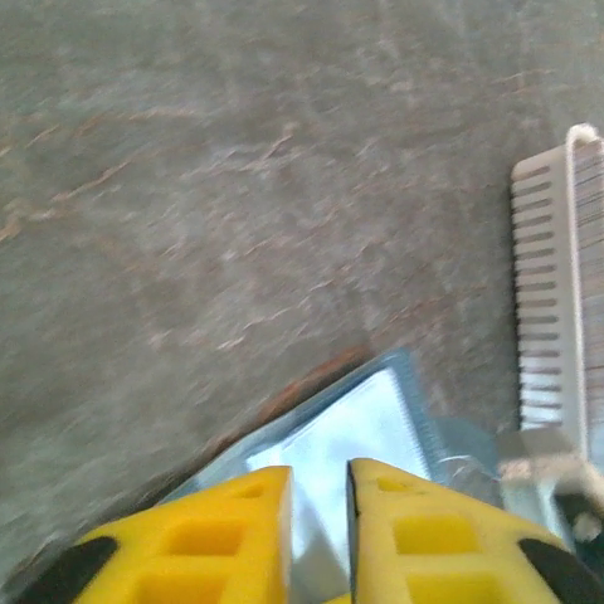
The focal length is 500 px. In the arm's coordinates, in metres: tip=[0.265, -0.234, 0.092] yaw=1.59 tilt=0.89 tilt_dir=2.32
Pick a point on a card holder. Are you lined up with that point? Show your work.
Card holder: at (584, 288)
Where the gripper would land, going straight down: (147, 435)
Offset right in the picture: about 0.220 m
Offset up in the picture: about 0.057 m
Picture right, in the arm's axes = (cos(yaw), sin(yaw)) = (cos(1.59), sin(1.59)) = (-0.019, 1.000)
Picture up, in the arm's axes = (-sin(yaw), cos(yaw)) = (-1.000, -0.019)
Move = offset right * picture right + offset up * picture up = 0.220 * (-0.019, 1.000) + 0.057 * (-1.000, -0.019) = (-0.061, 0.219) m
New position = tip + move = (0.265, -0.234) + (-0.061, 0.219) = (0.204, -0.015) m
Length of the move = sqrt((-0.061)^2 + 0.219^2) = 0.227 m
Lined up (within 0.02 m)? 0.227 >= 0.02, so no
